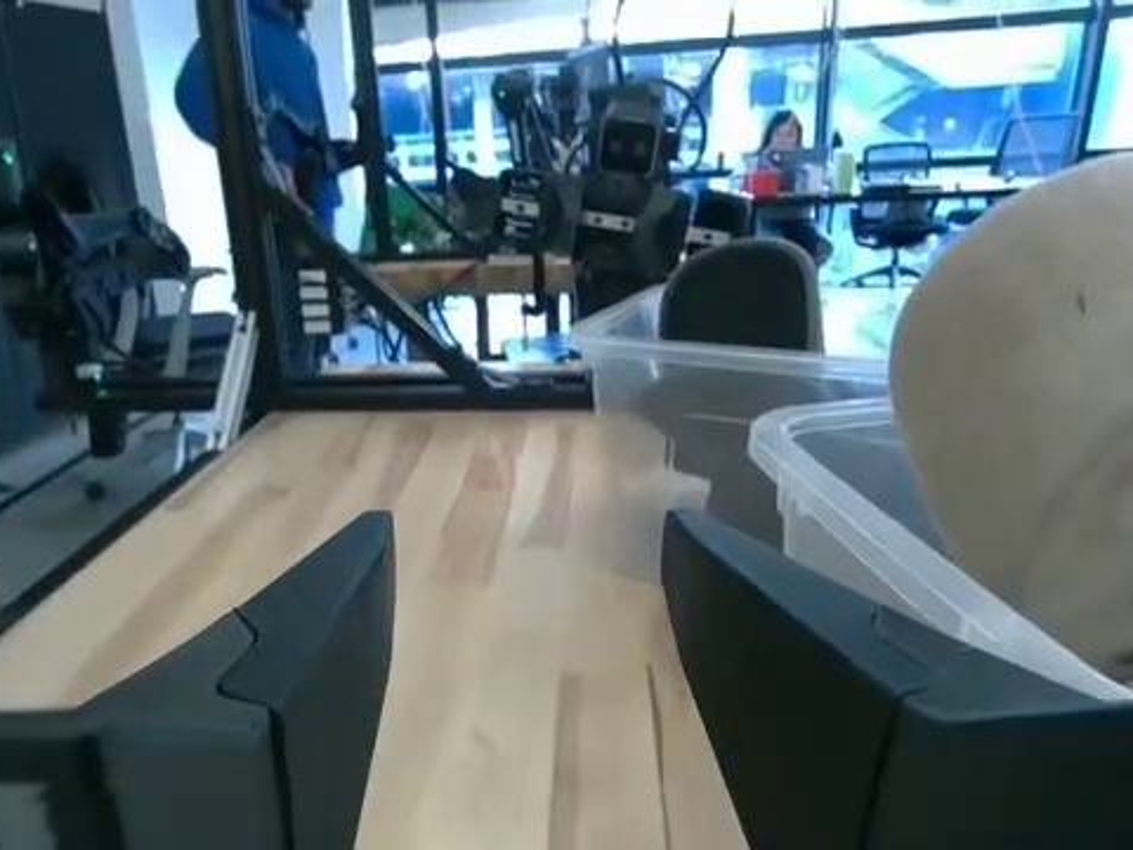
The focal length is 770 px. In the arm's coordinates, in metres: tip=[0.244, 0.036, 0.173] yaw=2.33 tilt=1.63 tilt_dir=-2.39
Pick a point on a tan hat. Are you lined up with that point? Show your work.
Tan hat: pixel (1058, 355)
Spot straight below the gripper: below the picture
Error right in the picture ≈ 0.162 m
Error up in the picture ≈ 0.123 m
Picture right, in the arm's axes = (cos(yaw), sin(yaw)) = (cos(2.33), sin(2.33)) = (-0.688, 0.725)
Picture up, in the arm's axes = (-sin(yaw), cos(yaw)) = (-0.725, -0.688)
Move = error right × picture right + error up × picture up = 0.162 × (-0.688, 0.725) + 0.123 × (-0.725, -0.688) = (-0.201, 0.033) m
New position = tip + move = (0.244, 0.036) + (-0.201, 0.033) = (0.043, 0.069) m
Length of the move = √((-0.201)² + 0.033²) = 0.204 m
Lined up (within 0.02 m)? 0.204 ≥ 0.02, so no
